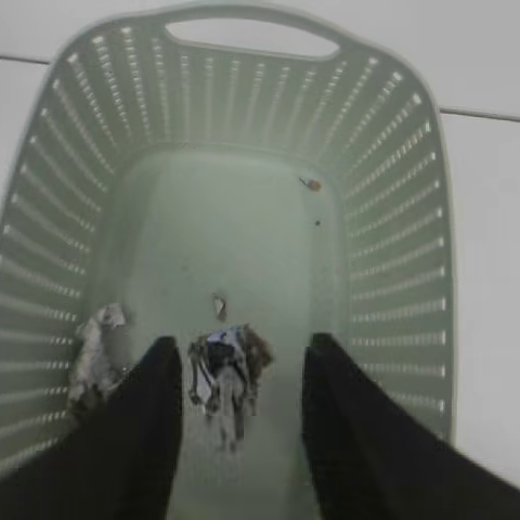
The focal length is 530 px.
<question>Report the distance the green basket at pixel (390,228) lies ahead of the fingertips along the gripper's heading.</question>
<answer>0.112 m.</answer>
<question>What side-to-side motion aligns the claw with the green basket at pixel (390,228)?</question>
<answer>Right by 0.068 m.</answer>
